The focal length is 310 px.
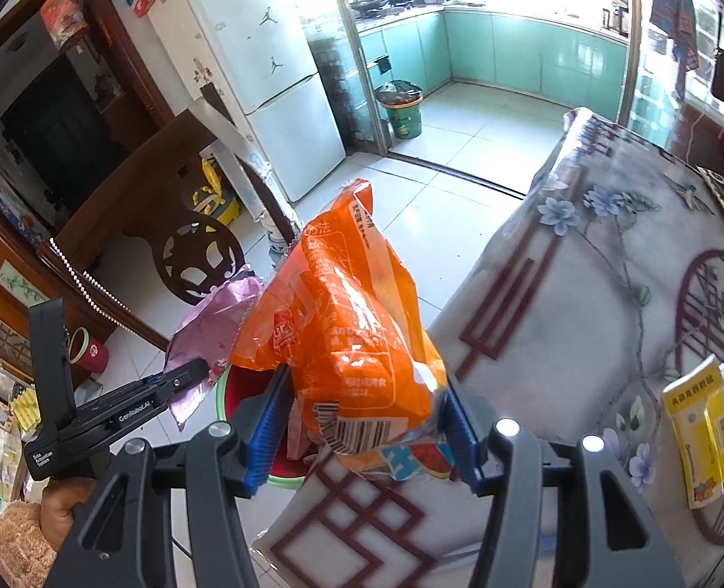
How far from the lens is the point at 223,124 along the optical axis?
1.389 ft

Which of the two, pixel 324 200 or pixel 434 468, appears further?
pixel 324 200

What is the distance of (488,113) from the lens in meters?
1.786

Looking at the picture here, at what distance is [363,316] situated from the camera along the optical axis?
0.328 feet

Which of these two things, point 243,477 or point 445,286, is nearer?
point 243,477

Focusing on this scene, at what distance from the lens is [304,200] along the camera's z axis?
1.681 m

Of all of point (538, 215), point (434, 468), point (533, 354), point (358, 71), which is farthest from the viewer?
point (358, 71)

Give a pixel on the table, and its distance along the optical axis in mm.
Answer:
(590,298), 254 mm

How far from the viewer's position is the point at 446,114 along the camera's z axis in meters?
1.879

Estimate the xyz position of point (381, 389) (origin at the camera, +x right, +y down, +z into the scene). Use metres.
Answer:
(0.006, 0.029, 0.089)

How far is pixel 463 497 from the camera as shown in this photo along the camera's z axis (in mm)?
198

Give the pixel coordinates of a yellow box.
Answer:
(704,427)

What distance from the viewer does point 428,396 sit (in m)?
0.094

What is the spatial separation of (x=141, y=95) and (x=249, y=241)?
1.214 meters

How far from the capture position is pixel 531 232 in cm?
31.4

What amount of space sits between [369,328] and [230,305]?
184mm

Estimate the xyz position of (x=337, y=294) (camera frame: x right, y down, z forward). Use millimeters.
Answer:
(-8, 0, 103)

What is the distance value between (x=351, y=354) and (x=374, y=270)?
0.118 feet

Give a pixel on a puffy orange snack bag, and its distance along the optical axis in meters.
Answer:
(347,338), 0.095 meters

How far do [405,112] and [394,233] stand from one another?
0.875 metres
